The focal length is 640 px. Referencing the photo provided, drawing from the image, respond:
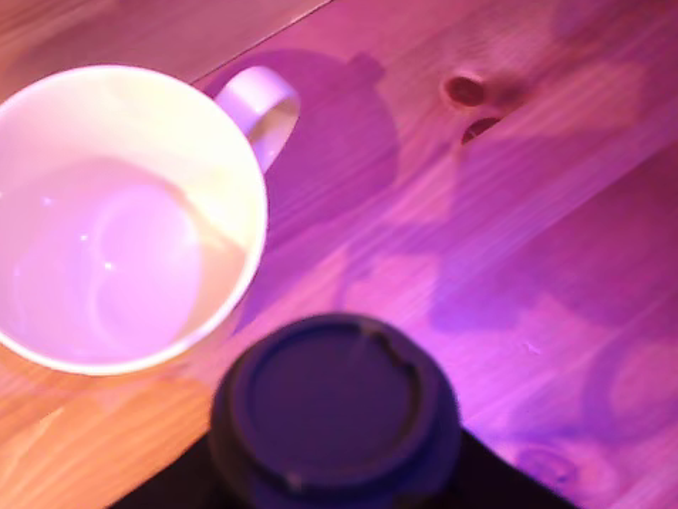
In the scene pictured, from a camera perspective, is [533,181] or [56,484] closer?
[56,484]

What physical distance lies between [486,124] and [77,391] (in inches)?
7.30

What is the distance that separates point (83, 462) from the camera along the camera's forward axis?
0.216 meters

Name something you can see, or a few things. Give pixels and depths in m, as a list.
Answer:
- dark coffee capsule (334, 421): 0.074 m

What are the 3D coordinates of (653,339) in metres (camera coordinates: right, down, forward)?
(0.117, 0.032, 0.247)

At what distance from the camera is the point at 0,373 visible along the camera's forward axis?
22.1 cm

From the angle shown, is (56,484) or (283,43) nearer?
(56,484)

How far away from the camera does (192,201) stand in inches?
9.03

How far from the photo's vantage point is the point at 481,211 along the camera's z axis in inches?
9.93

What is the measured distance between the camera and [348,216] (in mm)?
246

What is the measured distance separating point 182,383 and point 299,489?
0.167m

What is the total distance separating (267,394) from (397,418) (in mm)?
16

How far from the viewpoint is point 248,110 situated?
18.0 cm

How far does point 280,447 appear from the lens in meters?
0.072

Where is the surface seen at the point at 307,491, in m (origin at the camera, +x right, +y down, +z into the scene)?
(-0.003, 0.025, 0.069)

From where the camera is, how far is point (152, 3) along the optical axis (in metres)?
0.207

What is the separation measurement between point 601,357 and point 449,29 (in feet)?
0.470

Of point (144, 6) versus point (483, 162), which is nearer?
point (144, 6)
